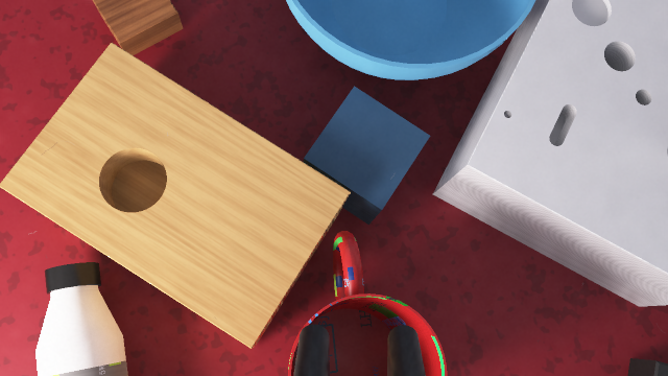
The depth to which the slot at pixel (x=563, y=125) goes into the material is 1.5 cm.
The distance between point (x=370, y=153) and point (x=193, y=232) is 11.1 cm.
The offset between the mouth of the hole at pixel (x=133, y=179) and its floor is 2.7 cm.
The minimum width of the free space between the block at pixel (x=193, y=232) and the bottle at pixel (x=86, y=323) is 0.8 cm.
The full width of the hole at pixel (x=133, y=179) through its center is 3.6 cm.
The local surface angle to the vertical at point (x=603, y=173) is 90°.
